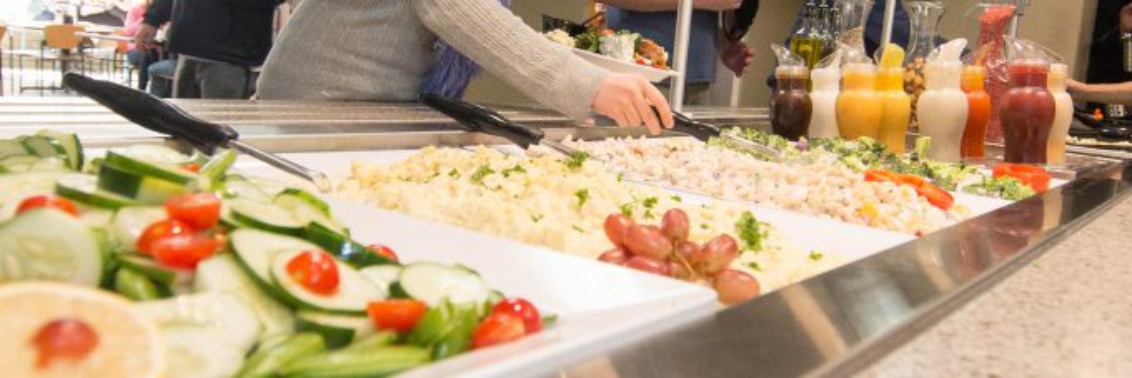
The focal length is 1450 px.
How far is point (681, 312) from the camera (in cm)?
85.4
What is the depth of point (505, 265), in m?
0.916
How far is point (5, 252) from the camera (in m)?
0.752
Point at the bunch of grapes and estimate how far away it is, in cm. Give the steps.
Position in the image: (678, 255)
Edge pixels: (605, 227), (758, 283)
Span in pixels = sqrt((758 - 605)**2 + (283 - 227)**2) = 163 px
Actual span ~ 11.5 cm
Depth = focal length * actual span / span in pixels = 1450 * 11.5 / 163 = 102.3 cm
